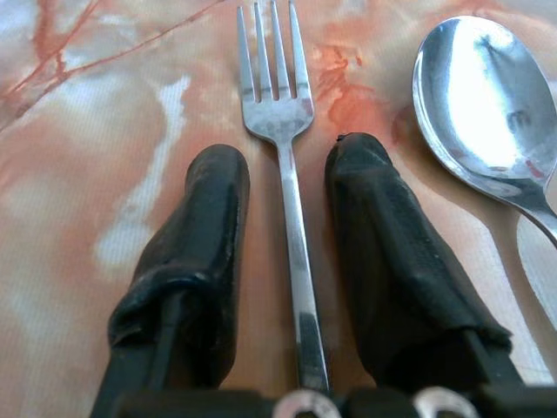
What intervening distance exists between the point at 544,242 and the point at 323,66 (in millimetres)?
89

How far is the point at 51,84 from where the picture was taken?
0.129 meters

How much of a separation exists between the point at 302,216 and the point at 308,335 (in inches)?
1.21

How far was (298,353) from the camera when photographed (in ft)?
0.245

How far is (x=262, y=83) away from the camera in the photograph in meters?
0.124

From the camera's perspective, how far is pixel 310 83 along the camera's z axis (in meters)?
0.126

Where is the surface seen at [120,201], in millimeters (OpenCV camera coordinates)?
(-46, -1, 103)

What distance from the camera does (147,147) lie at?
4.45 inches

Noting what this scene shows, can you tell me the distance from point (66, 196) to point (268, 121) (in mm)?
65

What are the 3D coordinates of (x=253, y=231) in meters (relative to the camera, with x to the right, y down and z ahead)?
(-0.007, 0.007, 0.095)

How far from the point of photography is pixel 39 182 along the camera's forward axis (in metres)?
0.106

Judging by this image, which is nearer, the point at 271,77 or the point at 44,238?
the point at 44,238

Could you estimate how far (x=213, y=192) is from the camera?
0.083m

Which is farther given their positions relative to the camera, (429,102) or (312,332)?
(429,102)

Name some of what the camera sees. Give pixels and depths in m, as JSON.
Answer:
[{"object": "spoon", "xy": [487, 104], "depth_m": 0.103}, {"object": "fork", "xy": [280, 131], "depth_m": 0.112}]

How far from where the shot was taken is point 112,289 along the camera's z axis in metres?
0.089

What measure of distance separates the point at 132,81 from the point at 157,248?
86 mm

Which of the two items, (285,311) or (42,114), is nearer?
(285,311)
